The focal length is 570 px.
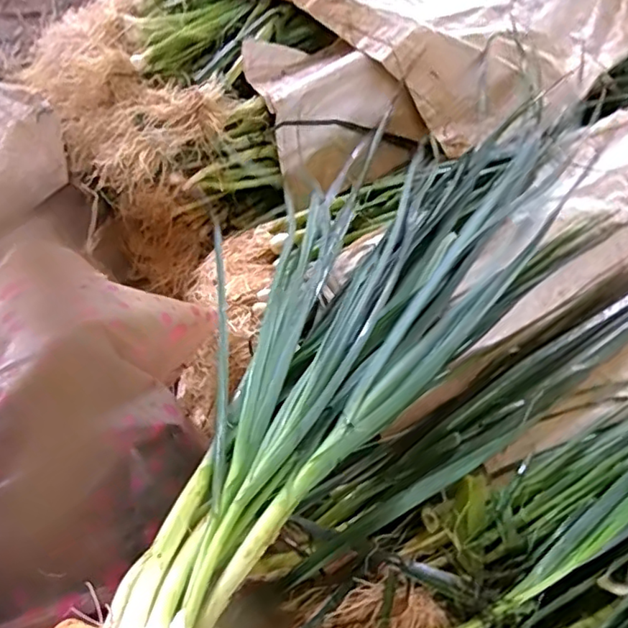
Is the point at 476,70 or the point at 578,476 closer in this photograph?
the point at 578,476

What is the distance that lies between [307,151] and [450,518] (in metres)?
0.48

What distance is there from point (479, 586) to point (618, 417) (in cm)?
23.2

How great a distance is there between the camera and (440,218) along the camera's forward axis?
61.6 centimetres

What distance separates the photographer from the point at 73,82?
74.9cm

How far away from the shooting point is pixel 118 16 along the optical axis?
0.79 meters

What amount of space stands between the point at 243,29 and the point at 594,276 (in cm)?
52.1

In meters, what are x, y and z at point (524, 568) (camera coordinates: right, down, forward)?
(0.173, 0.215, 0.481)

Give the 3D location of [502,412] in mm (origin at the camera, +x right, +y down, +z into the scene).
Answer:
(176, 99, 569)

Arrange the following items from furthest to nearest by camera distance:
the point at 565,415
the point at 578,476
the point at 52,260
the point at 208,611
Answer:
the point at 565,415 > the point at 578,476 > the point at 52,260 > the point at 208,611

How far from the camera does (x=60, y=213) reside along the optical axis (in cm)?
79.2

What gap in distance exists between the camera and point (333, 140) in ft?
2.57

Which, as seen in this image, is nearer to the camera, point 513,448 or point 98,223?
point 513,448

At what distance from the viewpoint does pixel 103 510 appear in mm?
377

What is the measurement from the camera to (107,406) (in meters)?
0.39

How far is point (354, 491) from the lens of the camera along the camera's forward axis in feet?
1.77

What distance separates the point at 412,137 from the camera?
0.79 m

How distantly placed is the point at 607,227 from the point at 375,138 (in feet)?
0.89

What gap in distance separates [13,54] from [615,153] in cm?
82.4

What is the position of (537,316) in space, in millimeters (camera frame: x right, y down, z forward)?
(227, 10, 640)

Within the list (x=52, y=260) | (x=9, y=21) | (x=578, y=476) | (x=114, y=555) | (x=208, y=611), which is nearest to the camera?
(x=208, y=611)

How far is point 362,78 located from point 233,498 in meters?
0.58

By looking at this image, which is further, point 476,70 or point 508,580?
point 476,70
